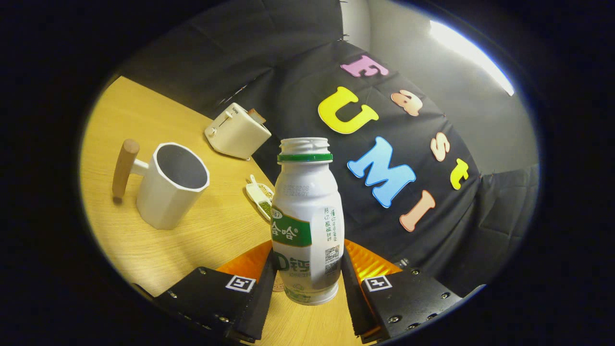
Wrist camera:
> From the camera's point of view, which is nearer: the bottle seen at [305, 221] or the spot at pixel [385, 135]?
I'd say the bottle seen at [305, 221].
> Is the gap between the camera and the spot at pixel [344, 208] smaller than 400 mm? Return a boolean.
false
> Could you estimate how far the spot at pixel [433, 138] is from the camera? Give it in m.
0.79 m, roughly.
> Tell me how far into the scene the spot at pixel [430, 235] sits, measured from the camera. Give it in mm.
759 mm from the camera.
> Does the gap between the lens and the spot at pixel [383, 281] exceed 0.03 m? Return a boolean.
true
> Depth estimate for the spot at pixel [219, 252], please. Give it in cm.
Looks like 20 cm.
